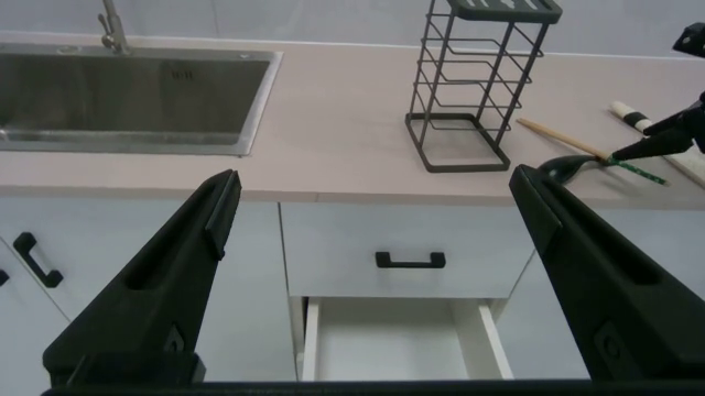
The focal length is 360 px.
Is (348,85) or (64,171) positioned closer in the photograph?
(64,171)

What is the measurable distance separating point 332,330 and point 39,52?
82.6 centimetres

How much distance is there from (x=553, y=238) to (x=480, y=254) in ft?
1.51

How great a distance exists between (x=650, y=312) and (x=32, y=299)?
769mm

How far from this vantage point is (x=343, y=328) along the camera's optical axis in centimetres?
72.9

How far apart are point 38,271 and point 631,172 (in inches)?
33.38

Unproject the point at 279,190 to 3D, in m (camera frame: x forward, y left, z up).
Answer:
(0.429, 0.083, 0.016)

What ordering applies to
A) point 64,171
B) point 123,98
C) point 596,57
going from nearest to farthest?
point 64,171
point 123,98
point 596,57

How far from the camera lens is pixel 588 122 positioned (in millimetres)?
637

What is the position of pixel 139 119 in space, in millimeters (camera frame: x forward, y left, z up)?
(826, 480, 195)

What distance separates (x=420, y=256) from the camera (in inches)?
21.09

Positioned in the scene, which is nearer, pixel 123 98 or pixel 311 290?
pixel 311 290

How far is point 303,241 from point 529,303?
1.370 ft

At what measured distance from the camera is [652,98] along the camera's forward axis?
2.503 feet

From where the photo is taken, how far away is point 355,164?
48.3cm

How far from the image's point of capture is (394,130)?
0.56 meters

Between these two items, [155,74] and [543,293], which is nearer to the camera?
[543,293]

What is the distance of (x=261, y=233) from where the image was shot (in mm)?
489

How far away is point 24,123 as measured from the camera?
32.19 inches

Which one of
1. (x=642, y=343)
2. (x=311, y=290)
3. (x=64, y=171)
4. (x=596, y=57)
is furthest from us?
(x=596, y=57)

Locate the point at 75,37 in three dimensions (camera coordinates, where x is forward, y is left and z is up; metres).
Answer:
(0.828, 0.626, 0.382)

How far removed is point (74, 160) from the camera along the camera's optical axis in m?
0.46

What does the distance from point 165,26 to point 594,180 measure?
923 mm
